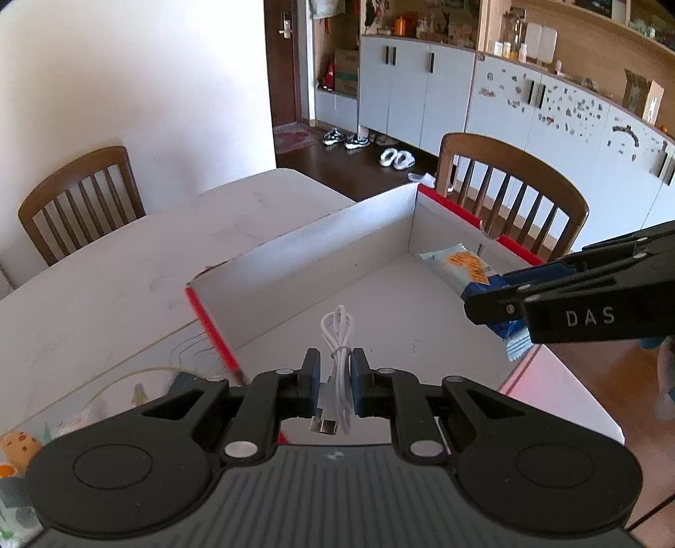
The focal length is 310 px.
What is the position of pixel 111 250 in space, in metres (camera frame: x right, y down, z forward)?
(-0.380, -0.050, 0.440)

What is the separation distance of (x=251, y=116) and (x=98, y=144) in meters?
0.617

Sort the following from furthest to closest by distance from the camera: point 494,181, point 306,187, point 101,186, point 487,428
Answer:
point 494,181 → point 101,186 → point 306,187 → point 487,428

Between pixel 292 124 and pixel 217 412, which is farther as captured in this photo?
pixel 292 124

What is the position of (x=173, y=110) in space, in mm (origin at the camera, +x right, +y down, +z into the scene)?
(-581, -611, 914)

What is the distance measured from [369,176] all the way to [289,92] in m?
1.433

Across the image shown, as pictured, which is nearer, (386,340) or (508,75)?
(386,340)

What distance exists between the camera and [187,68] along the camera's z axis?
0.843 meters

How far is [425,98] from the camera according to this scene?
1828 mm

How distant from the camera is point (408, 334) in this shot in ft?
1.096

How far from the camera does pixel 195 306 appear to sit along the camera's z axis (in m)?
0.226

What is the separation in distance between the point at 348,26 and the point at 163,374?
9.778 feet

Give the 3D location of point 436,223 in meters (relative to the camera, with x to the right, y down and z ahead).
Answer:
(0.120, -0.067, 0.359)

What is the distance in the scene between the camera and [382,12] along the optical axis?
1.804m

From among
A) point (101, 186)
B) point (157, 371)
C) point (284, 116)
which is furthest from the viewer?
point (284, 116)

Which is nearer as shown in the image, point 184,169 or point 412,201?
point 412,201

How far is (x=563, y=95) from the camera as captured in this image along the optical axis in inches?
42.92

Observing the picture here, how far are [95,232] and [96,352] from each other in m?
0.887

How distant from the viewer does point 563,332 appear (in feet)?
0.311

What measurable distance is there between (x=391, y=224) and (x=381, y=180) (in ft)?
6.191

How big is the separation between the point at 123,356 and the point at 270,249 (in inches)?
8.99

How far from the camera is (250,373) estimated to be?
11.76 inches

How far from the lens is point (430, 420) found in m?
0.071
